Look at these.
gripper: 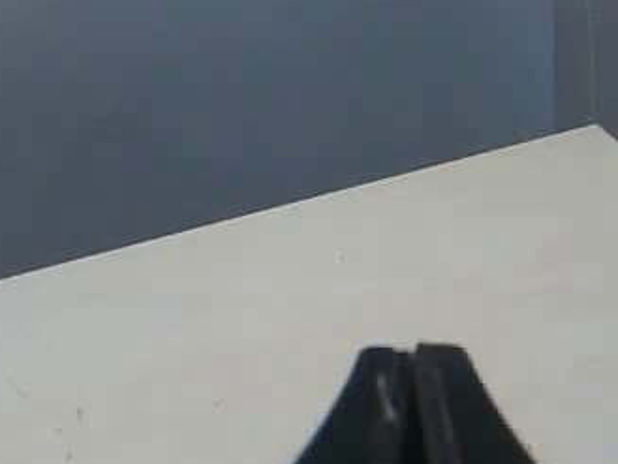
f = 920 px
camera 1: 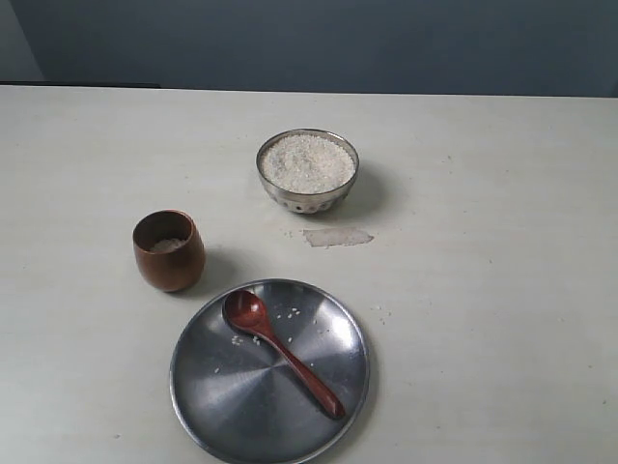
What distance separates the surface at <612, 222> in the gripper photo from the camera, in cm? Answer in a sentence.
The surface at <612, 222> in the gripper photo sits 65.3 centimeters from the camera.
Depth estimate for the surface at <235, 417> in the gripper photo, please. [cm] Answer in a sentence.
The range from the camera to the surface at <235, 417> in the gripper photo is 56.3 centimeters.
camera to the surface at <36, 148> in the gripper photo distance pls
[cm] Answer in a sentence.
The range from the camera to the surface at <36, 148> in the gripper photo is 95.5 centimeters.
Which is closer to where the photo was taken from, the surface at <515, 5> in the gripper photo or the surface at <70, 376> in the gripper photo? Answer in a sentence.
In the depth comparison of the surface at <515, 5> in the gripper photo and the surface at <70, 376> in the gripper photo, the closer one is the surface at <70, 376> in the gripper photo.
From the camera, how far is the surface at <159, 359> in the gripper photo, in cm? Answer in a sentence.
The z-distance from the camera to the surface at <159, 359> in the gripper photo is 62.3 centimeters.
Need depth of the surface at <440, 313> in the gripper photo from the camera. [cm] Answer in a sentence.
As far as I can tell, the surface at <440, 313> in the gripper photo is 60.7 centimeters from the camera.
